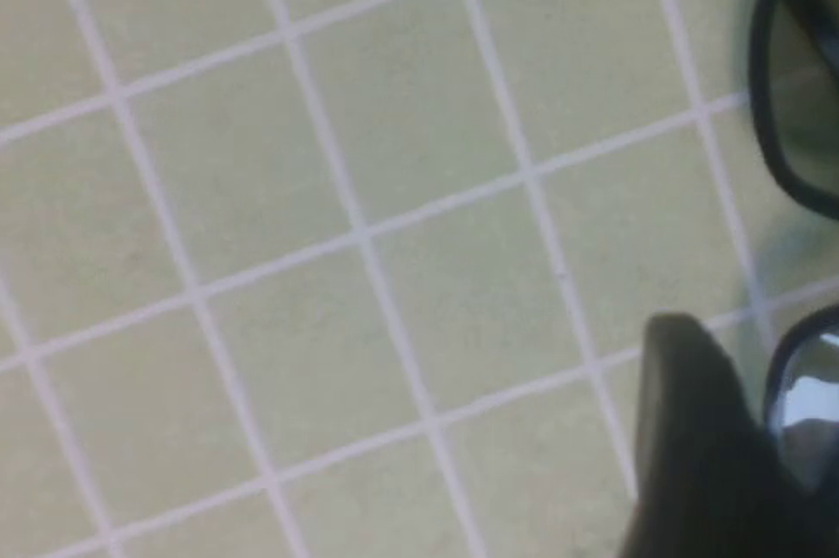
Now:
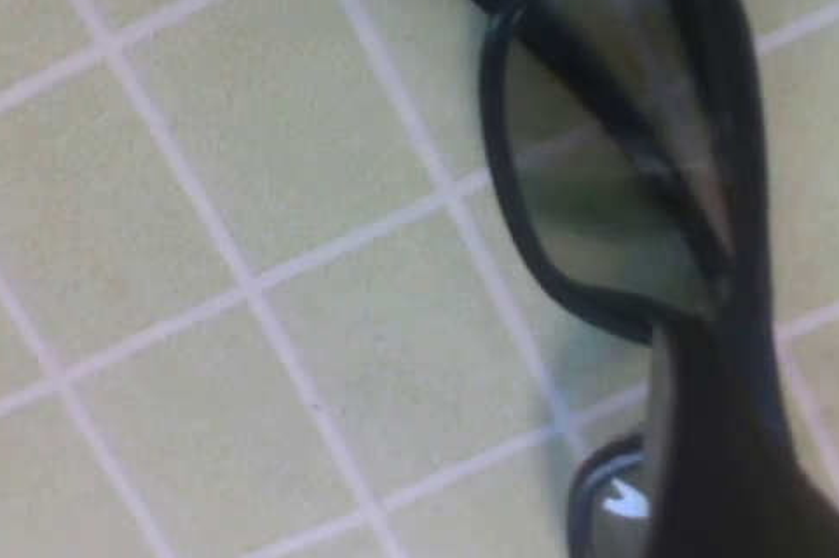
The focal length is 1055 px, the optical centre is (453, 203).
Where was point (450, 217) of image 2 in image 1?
[699, 131]
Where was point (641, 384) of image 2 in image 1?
[822, 280]
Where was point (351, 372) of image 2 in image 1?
[599, 250]
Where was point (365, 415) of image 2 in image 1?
[604, 286]
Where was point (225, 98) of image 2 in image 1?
[541, 18]
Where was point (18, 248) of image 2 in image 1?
[352, 121]
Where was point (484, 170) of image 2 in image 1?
[735, 93]
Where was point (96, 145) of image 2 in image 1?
[432, 44]
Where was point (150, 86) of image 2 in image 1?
[484, 1]
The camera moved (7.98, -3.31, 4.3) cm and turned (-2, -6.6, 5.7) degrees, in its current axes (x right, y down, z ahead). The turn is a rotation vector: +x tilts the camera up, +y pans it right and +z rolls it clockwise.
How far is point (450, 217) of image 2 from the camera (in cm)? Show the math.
Match in image 1: (699, 131)
Lens distortion: small
Without the rotation = (699, 131) rotated by (2, 6.6, -5.7) degrees = (821, 60)
Shift in x = 821 − 450 = 371 px
Pixels from centre = 821 − 453 = 368 px
Depth = (focal length × move right − pixels from centre × move ahead) ÷ shift = (1055 × 7.98 − 368 × 4.3) ÷ 371 = (8418.9 − 1582.4) ÷ 371 = 6836.5 ÷ 371 = 18.4 cm
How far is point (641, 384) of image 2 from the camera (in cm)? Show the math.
Match in image 1: (822, 280)
Lens distortion: small
Without the rotation = (822, 280) rotated by (2, 6.6, -5.7) degrees = (968, 201)
Shift in x = 968 − 641 = 327 px
Pixels from centre = 968 − 453 = 515 px
Depth = (focal length × move right − pixels from centre × move ahead) ÷ shift = (1055 × 7.98 − 515 × 4.3) ÷ 327 = (8418.9 − 2214.5) ÷ 327 = 6204.4 ÷ 327 = 19.0 cm
